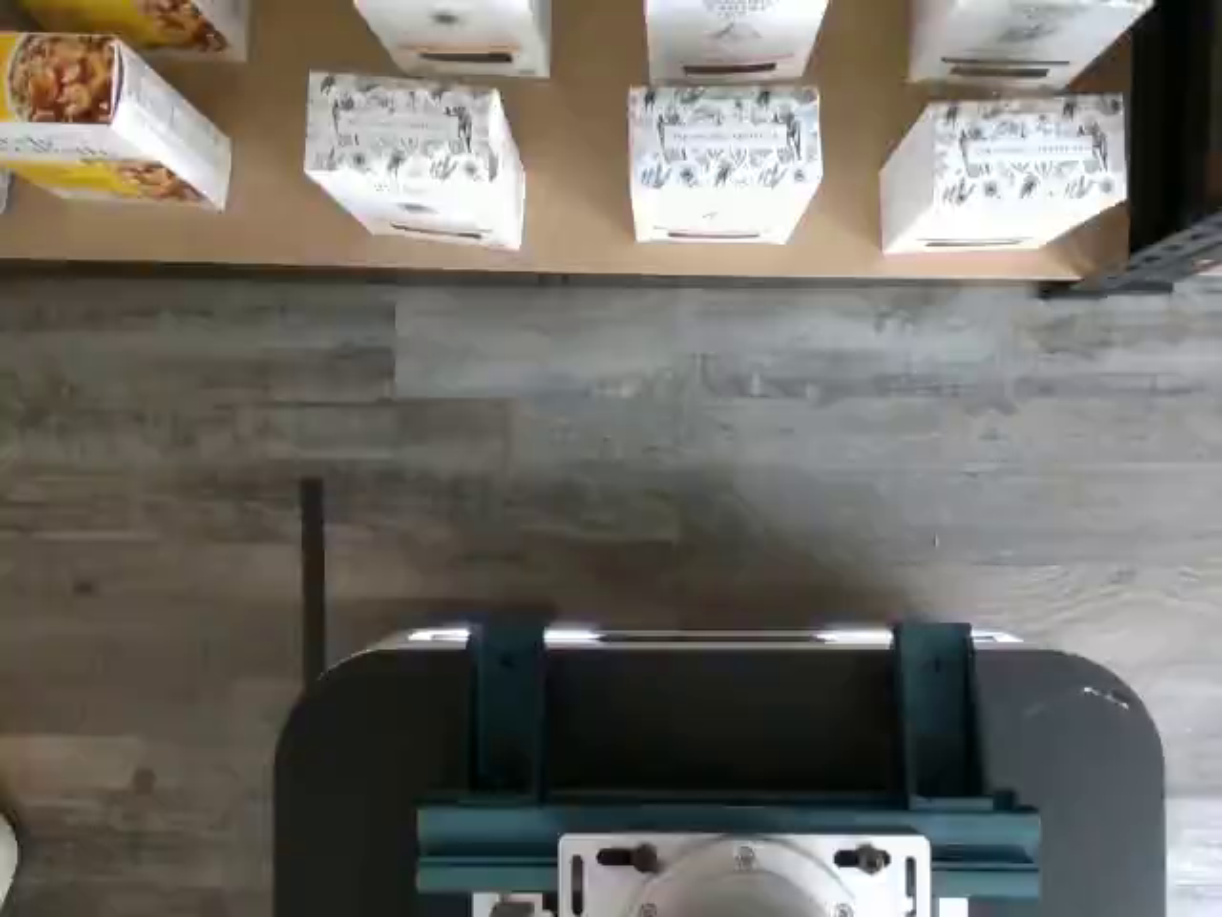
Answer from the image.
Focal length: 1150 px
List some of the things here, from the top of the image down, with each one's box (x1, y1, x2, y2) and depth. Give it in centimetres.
yellow cereal box: [0, 32, 231, 210]; 73.3 cm
white patterned box: [306, 73, 525, 250]; 74.5 cm
white patterned box: [628, 86, 823, 245]; 74.3 cm
white patterned box: [880, 96, 1127, 252]; 73.5 cm

